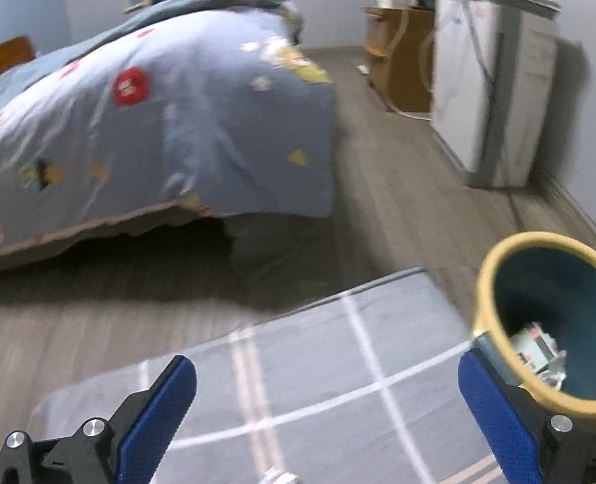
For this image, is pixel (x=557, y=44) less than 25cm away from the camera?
Nope.

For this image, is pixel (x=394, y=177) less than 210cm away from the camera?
Yep.

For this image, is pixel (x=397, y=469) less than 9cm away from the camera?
Nope.

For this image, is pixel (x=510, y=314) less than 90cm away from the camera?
Yep.

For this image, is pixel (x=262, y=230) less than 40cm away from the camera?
Nope.

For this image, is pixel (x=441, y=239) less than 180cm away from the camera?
Yep.

